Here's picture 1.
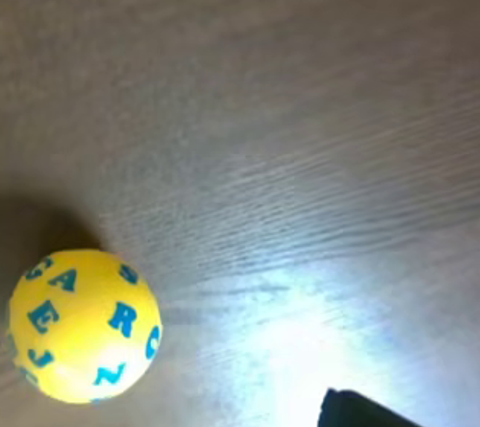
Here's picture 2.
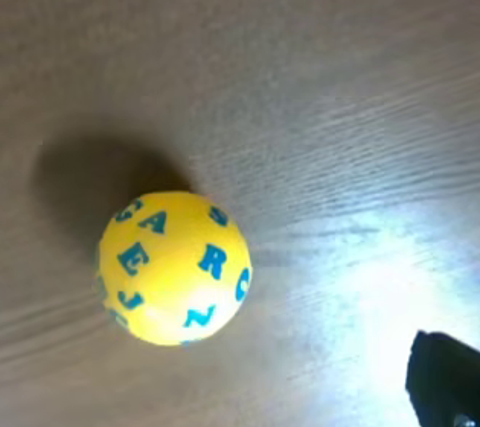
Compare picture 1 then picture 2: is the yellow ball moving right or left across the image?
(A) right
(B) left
(A) right
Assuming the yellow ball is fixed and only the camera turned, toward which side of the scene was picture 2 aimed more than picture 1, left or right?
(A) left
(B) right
(A) left
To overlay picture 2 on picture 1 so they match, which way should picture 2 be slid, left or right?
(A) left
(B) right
(A) left
